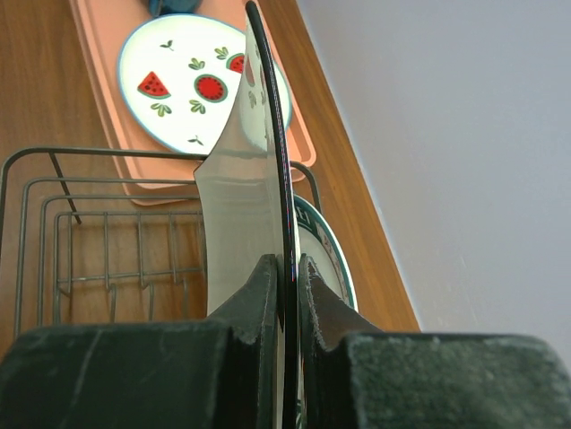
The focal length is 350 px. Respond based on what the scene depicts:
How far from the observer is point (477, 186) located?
1.287 ft

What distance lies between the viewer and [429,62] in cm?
41.5

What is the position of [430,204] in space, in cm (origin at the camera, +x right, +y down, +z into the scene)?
(18.7, -1.3, 44.9)

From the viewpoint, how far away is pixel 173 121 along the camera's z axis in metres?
0.394

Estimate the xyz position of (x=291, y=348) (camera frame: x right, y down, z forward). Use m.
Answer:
(0.002, 0.040, 0.105)

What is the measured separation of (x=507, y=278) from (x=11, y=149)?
0.531 m

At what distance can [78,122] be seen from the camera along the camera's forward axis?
1.245 ft

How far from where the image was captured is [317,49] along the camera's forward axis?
574 mm

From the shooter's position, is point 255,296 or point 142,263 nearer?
point 255,296

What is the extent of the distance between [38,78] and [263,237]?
361 mm

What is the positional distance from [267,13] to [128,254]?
424 mm

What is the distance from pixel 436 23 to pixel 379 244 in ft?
0.935

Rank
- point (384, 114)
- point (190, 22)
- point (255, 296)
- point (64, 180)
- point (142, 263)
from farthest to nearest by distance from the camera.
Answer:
point (384, 114) > point (190, 22) > point (142, 263) > point (64, 180) > point (255, 296)

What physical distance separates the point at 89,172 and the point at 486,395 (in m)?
0.410

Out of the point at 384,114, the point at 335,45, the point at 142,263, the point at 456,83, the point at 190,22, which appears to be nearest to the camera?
the point at 142,263

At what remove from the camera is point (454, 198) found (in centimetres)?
41.9

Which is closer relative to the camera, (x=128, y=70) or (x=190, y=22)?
(x=128, y=70)

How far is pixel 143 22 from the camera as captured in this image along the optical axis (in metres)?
0.405

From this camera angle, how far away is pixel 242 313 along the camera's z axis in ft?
0.282

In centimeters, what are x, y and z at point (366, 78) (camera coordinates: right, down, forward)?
(11.5, -19.4, 50.3)

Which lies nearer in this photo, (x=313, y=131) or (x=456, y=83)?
(x=456, y=83)

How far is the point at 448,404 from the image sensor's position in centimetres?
2.9
